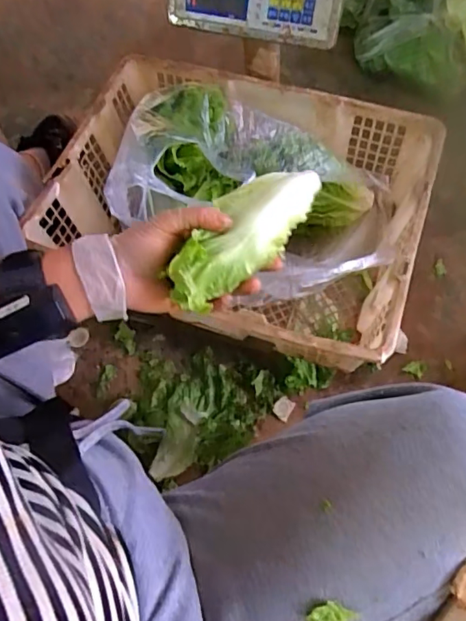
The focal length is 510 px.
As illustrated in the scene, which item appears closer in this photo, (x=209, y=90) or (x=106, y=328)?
(x=209, y=90)

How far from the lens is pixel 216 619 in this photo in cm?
37.1

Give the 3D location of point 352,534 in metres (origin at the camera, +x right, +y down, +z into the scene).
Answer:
(0.081, 0.151, 0.352)

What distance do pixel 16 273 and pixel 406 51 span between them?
2.982 feet

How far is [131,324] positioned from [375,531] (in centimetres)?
56.9

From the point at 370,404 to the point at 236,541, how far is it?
0.146 m

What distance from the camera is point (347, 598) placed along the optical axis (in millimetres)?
346

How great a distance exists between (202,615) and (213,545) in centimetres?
4.4

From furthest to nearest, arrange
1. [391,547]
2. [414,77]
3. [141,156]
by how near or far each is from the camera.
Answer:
1. [414,77]
2. [141,156]
3. [391,547]

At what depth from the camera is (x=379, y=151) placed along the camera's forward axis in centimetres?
72.1

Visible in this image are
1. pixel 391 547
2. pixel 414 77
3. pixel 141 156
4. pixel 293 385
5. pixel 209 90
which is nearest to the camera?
pixel 391 547

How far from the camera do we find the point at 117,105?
742mm

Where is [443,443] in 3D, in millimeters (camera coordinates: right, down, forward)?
(145, 91, 350)

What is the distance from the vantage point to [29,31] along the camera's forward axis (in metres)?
1.256

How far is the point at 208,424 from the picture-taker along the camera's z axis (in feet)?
2.511

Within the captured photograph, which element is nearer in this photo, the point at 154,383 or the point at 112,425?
the point at 112,425

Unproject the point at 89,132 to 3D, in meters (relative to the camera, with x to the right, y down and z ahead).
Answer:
(-0.199, -0.249, 0.708)

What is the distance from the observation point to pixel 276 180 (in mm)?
441

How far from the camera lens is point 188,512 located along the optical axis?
43.4 cm

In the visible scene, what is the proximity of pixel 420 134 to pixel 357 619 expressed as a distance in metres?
0.578

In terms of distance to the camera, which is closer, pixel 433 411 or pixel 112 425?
pixel 433 411

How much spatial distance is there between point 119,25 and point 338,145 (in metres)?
0.755

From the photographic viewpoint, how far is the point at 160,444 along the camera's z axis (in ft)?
2.500
